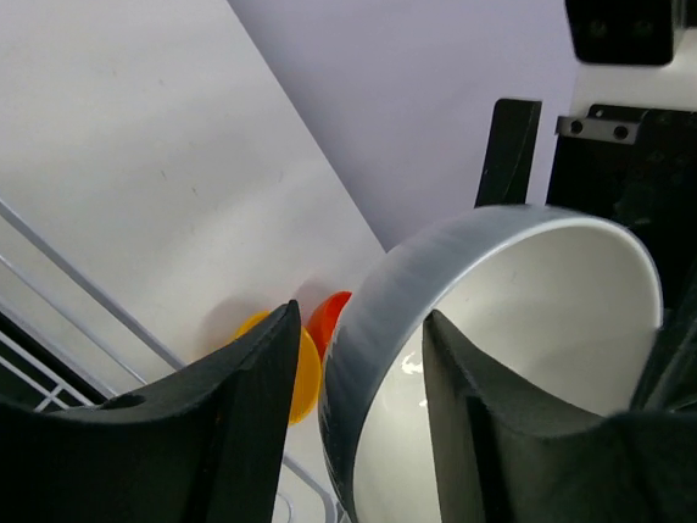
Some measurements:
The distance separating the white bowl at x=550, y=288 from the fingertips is 72 millimeters.
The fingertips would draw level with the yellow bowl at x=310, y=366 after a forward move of 154 millimeters.
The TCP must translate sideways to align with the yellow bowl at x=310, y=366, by 70 millimeters left.
